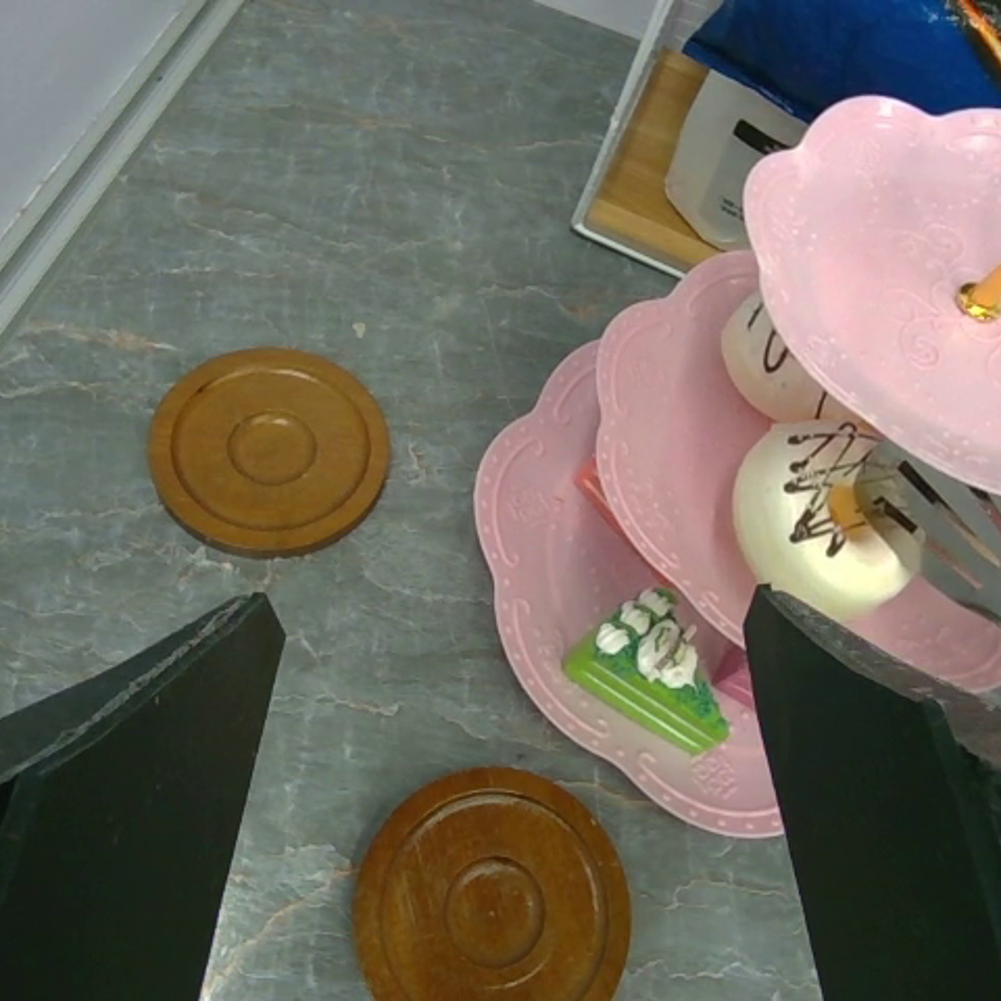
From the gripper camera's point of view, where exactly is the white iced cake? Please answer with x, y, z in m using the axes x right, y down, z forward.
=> (0.084, 0.006, 0.279)
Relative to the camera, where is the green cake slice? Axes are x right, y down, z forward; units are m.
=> (0.052, 0.069, 0.375)
